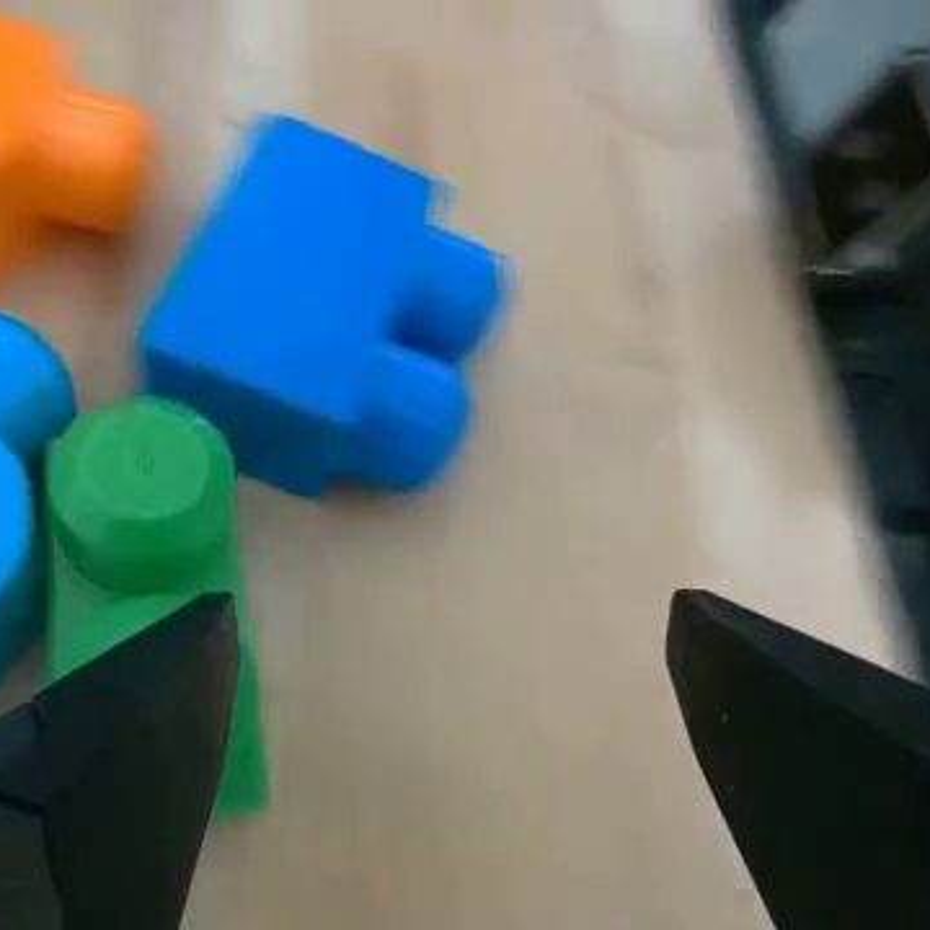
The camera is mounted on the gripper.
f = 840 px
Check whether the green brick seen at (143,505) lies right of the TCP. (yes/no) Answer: no
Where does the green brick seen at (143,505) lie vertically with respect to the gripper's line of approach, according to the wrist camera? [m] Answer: Aligning the fingers with the green brick seen at (143,505), as seen in the wrist camera, takes a vertical move of 0.015 m up.
